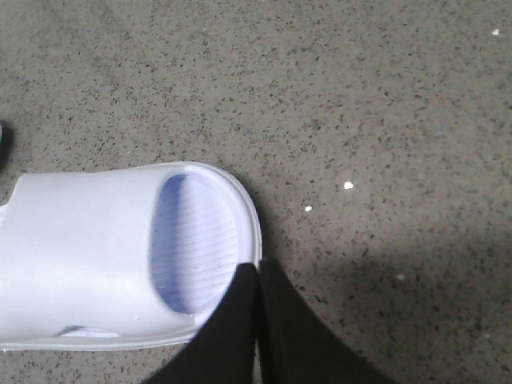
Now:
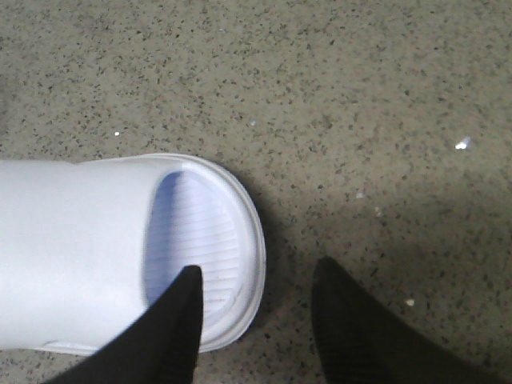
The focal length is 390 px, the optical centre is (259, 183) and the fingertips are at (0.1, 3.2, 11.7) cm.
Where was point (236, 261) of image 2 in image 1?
[235, 251]
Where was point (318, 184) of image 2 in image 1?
[310, 179]
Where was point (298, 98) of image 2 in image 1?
[289, 107]
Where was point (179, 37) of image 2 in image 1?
[183, 66]
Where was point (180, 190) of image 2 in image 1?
[184, 191]
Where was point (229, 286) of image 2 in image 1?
[229, 271]
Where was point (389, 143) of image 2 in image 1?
[372, 138]
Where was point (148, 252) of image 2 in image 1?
[155, 249]
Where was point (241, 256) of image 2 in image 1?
[240, 246]
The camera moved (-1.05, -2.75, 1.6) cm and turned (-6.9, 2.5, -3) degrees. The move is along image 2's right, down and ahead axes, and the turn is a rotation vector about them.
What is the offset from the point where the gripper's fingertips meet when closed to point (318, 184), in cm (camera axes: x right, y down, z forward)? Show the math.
Match in image 1: (310, 179)
Lens distortion: small
Without the rotation = (310, 179) rotated by (6.9, -2.5, 3) degrees = (294, 134)
Shift in y = 134 - 184 = -50 px
Pixels from centre = 134 - 183 = -49 px
Depth = (focal length * move down - pixels from centre * move ahead) / shift = (390 * (-2.75) - (-49) * 1.6) / (-50) = (-1072.5 - (-78.4)) / (-50) = -994.1 / (-50) = 19.9 cm
Right of the camera = (x - centre x) * depth / focal length = (318 - 259) * 19.9 / 390 = 3.0 cm
Down from the camera = (y - centre y) * depth / focal length = (184 - 183) * 19.9 / 390 = 0.1 cm
From the fingertips = (right, down, depth) - fingertips = (3.0, 0.1, 19.9) - (0.1, 3.2, 11.7) = (2.9, -3.1, 8.2) cm
Would closing now pinch that exact spot? no
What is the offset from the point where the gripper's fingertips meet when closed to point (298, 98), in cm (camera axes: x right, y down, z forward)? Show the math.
Match in image 1: (289, 107)
Lens distortion: small
Without the rotation = (289, 107) rotated by (6.9, -2.5, 3) degrees = (278, 58)
Shift in y = 58 - 98 = -40 px
Pixels from centre = 58 - 183 = -125 px
Depth = (focal length * move down - pixels from centre * move ahead) / shift = (390 * (-2.75) - (-125) * 1.6) / (-40) = (-1072.5 - (-200)) / (-40) = -872.5 / (-40) = 21.8 cm
Right of the camera = (x - centre x) * depth / focal length = (298 - 259) * 21.8 / 390 = 2.2 cm
Down from the camera = (y - centre y) * depth / focal length = (98 - 183) * 21.8 / 390 = -4.8 cm
From the fingertips = (right, down, depth) - fingertips = (2.2, -4.8, 21.8) - (0.1, 3.2, 11.7) = (2.1, -8.0, 10.1) cm
Would closing now pinch that exact spot? no
